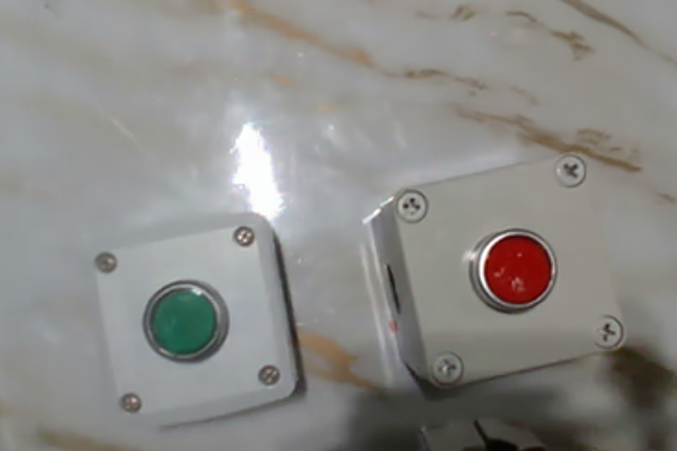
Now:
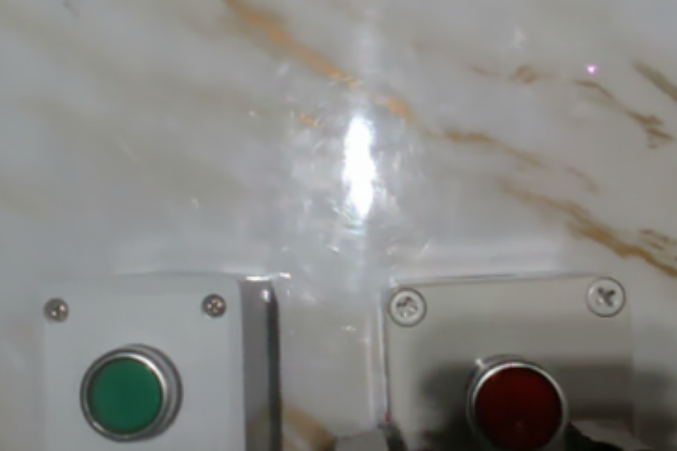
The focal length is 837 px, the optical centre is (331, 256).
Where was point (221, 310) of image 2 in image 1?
[250, 240]
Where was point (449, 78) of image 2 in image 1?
[398, 25]
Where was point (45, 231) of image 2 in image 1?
[57, 213]
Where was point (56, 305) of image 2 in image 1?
[104, 258]
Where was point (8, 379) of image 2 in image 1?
[44, 353]
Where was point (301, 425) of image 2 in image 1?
[316, 348]
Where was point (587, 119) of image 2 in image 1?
[519, 44]
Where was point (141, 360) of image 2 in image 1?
[192, 289]
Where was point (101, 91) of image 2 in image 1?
[88, 80]
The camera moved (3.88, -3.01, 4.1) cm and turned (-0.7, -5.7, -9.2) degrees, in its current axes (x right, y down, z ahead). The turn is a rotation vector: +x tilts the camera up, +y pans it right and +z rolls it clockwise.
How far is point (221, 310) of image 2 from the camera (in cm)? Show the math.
Match in image 1: (250, 240)
Lens distortion: small
Corrected for the turn = (250, 240) rotated by (0.7, 5.7, 9.2) degrees = (338, 224)
Shift in x = 338 - 221 = 117 px
Pixels from centre = 338 - 331 = 7 px
Depth = (focal length × move right - pixels from centre × move ahead) / shift = (837 × 3.88 - 7 × 4.1) / 117 = (3247.56 - 28.7) / 117 = 3218.86 / 117 = 27.5 cm
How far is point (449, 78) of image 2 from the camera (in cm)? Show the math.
Match in image 1: (398, 25)
Lens distortion: small
Corrected for the turn = (398, 25) rotated by (0.7, 5.7, 9.2) degrees = (521, 31)
Shift in x = 521 - 449 = 72 px
Pixels from centre = 521 - 331 = 190 px
Depth = (focal length × move right - pixels from centre × move ahead) / shift = (837 × 3.88 - 190 × 4.1) / 72 = (3247.56 - 779) / 72 = 2468.56 / 72 = 34.3 cm
